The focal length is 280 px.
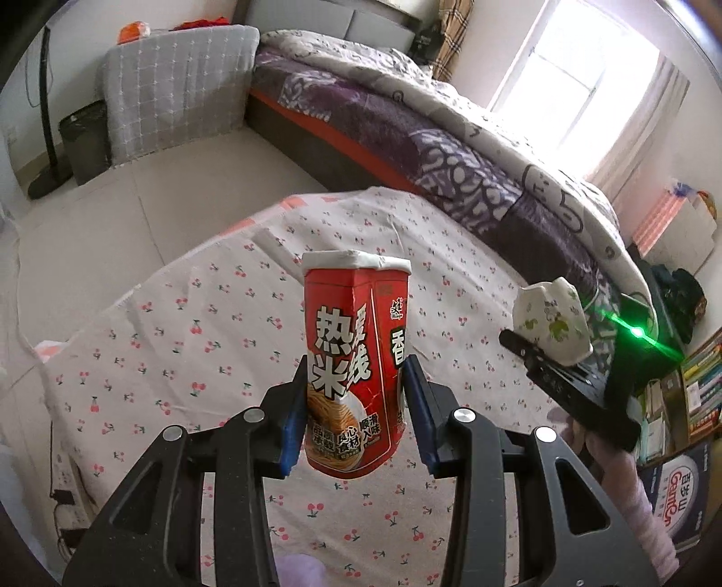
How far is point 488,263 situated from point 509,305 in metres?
0.095

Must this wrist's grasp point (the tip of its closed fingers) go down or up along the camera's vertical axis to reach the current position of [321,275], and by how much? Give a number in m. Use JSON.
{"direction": "up", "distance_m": 0.041}

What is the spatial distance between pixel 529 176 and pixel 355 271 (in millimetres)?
729

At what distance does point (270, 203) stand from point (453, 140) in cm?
58.4

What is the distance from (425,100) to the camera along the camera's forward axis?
69.6cm

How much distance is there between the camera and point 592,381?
0.176 m

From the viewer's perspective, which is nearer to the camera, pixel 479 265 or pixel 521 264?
pixel 479 265

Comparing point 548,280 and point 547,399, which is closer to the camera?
point 547,399

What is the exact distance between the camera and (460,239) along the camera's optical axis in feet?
1.643

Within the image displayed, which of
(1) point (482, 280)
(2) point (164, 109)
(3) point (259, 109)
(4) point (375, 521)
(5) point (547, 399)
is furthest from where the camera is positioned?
(3) point (259, 109)

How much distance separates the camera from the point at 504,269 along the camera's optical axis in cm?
49.6

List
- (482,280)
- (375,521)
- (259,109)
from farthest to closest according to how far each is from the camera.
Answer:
(259,109), (482,280), (375,521)

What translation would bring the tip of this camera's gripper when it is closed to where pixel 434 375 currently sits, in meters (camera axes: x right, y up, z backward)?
(0.089, -0.061, -0.188)

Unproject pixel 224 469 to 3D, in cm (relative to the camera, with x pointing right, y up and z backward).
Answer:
(-3.4, -4.3, -5.2)

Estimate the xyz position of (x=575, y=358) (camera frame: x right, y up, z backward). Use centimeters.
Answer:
(19.8, -5.8, -19.7)

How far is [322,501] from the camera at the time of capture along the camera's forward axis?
20.2 cm

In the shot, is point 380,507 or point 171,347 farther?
point 171,347

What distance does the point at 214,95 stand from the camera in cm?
81.6

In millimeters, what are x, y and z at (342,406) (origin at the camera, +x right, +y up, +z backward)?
(-6, -36, -86)

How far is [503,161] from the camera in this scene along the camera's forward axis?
2.008 feet

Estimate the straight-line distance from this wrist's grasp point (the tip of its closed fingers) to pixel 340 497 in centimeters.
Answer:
17.3

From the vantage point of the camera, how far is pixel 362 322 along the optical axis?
89 millimetres

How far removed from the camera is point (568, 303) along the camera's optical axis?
20.8 cm

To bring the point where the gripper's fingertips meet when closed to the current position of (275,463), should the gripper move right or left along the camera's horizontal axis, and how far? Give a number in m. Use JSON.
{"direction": "left", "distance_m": 0.023}

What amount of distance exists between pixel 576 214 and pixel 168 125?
144.0cm

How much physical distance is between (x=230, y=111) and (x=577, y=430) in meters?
1.444

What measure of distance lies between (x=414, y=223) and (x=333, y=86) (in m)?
0.638
